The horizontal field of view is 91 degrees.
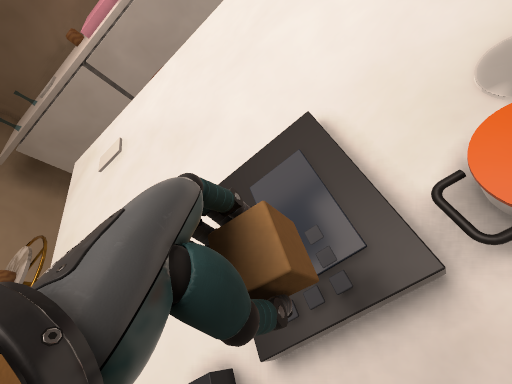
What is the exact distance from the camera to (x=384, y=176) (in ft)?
1.158

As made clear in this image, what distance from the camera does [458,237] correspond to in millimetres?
278

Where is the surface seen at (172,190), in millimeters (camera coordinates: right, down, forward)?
(-39, -1, 117)

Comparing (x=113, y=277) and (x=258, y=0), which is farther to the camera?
(x=258, y=0)

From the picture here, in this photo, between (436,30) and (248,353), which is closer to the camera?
(248,353)

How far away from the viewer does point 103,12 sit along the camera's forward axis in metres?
1.808

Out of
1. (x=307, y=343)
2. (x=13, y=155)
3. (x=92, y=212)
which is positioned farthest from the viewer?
(x=13, y=155)

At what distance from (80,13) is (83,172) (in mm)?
2144

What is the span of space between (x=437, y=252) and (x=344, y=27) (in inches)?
19.03

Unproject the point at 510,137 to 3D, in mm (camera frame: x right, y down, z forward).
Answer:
(237, -51, 233)

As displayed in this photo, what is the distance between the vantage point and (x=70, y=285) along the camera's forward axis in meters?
0.070

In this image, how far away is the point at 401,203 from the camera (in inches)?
12.83

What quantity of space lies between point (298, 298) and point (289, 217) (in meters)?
0.110

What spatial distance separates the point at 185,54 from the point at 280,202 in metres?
0.913

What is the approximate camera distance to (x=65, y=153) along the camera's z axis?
7.540 ft

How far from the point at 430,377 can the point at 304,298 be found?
0.139 m

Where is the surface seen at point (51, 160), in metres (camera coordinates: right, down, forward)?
(-1.888, -0.291, 2.304)

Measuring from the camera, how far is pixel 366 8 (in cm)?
51.3

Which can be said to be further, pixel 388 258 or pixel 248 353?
pixel 248 353

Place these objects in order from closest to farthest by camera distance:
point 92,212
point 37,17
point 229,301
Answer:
1. point 229,301
2. point 92,212
3. point 37,17

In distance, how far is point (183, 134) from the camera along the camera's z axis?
749mm

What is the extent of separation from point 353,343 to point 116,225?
1.018ft

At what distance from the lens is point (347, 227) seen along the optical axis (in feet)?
1.028
